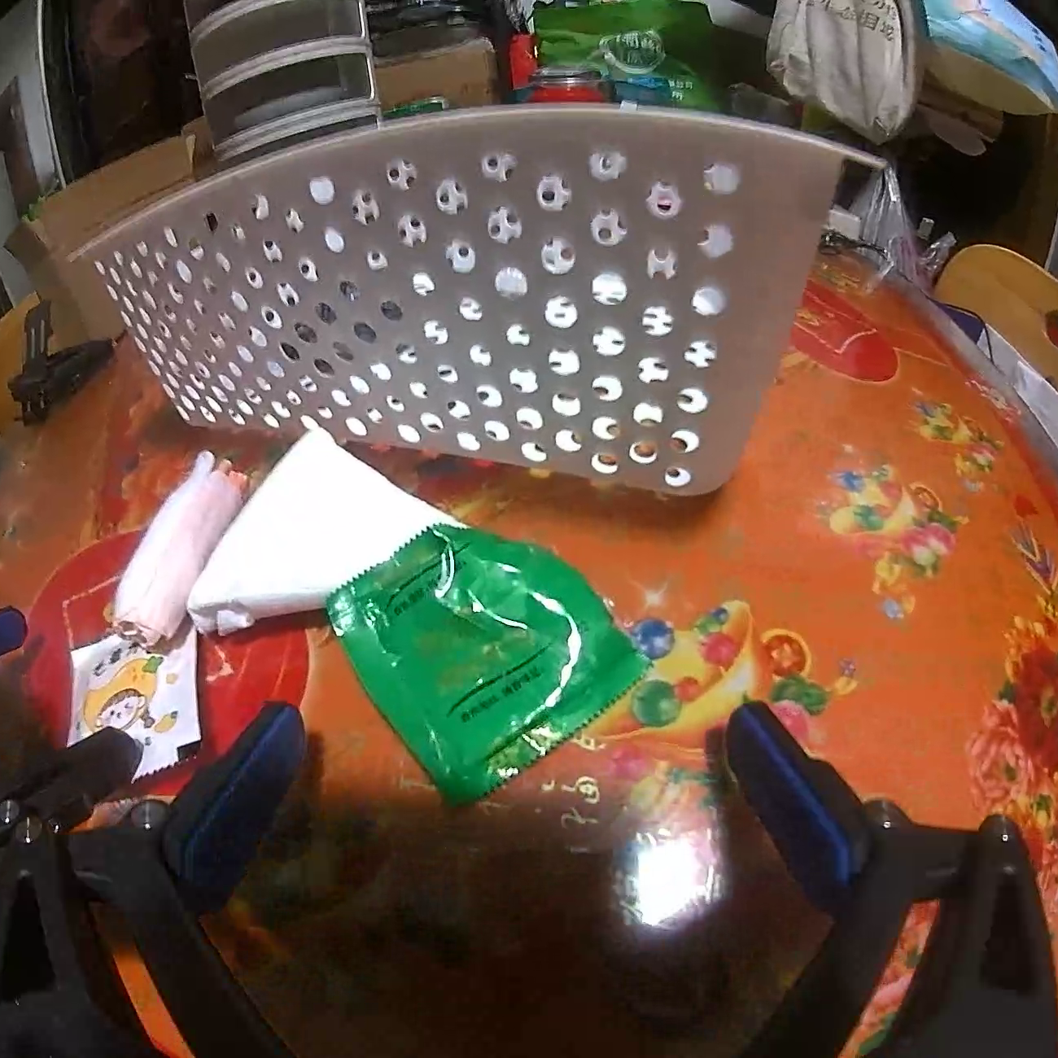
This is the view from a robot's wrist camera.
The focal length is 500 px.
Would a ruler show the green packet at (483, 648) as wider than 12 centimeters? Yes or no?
no
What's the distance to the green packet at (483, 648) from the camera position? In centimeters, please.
roughly 12.5 centimeters
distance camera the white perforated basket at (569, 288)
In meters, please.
roughly 0.104 meters
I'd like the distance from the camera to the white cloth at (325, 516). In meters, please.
roughly 0.139 meters
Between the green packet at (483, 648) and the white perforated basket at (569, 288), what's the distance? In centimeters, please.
roughly 9.0 centimeters
